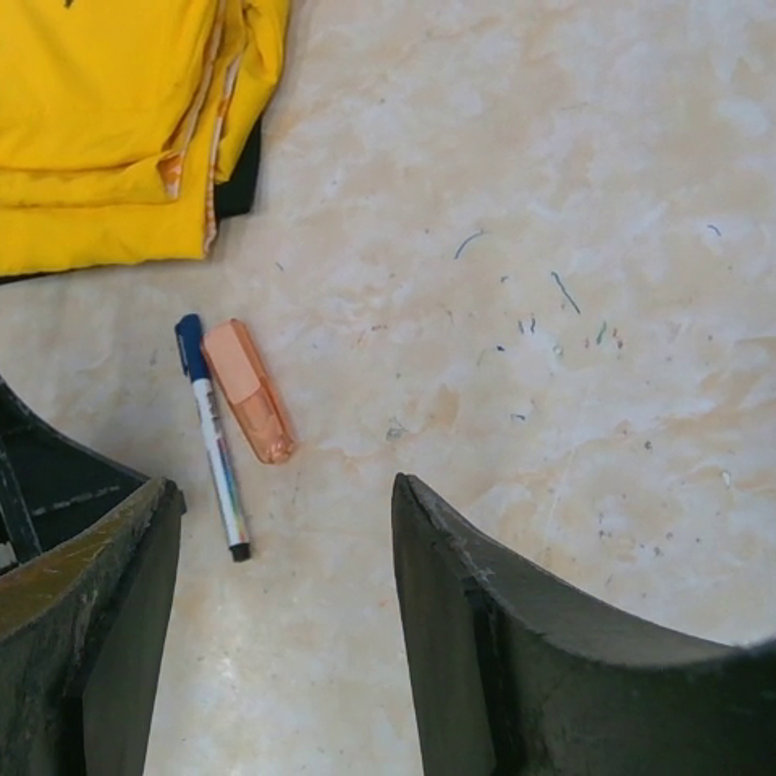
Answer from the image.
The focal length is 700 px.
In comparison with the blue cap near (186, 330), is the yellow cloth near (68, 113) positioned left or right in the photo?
left

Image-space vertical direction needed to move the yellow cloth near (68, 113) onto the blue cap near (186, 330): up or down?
down

